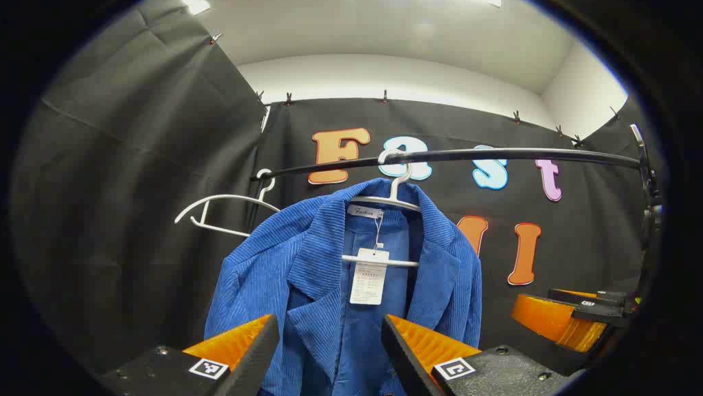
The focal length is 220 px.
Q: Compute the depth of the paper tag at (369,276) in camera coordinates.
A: Looks like 28.6 cm.
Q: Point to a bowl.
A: I'd need a view that shows the bowl, and this one doesn't.
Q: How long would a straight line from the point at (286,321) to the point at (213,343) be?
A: 15.6 cm or so.
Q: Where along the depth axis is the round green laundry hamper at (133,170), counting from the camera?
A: I can't answer that: there isn't a round green laundry hamper in the photo.
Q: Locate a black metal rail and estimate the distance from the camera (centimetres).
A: (444,157), 29.3 cm
